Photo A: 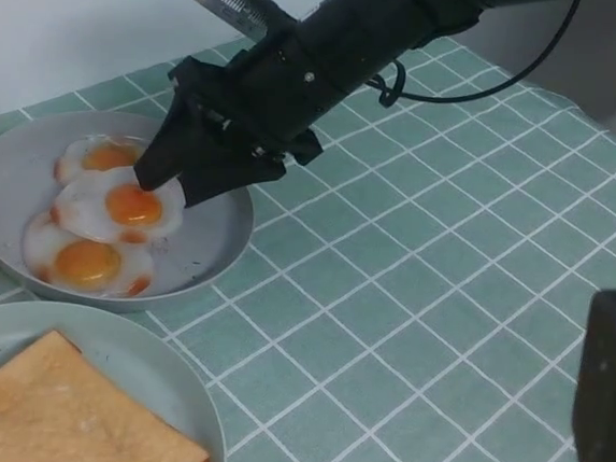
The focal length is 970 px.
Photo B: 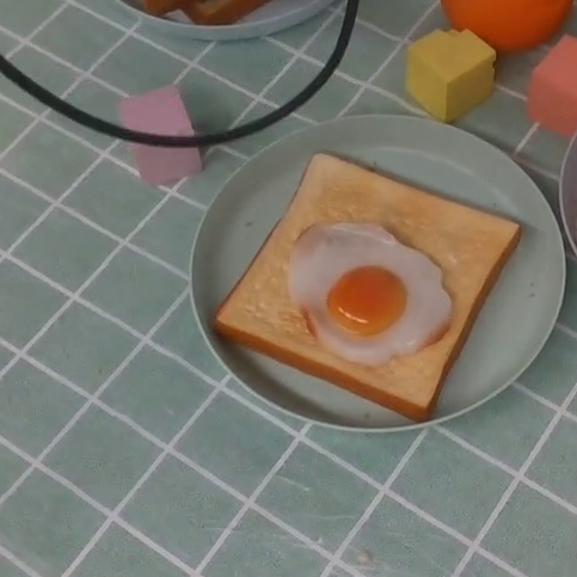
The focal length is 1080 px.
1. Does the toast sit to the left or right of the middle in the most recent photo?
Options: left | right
right
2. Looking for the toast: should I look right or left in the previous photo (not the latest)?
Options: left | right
left
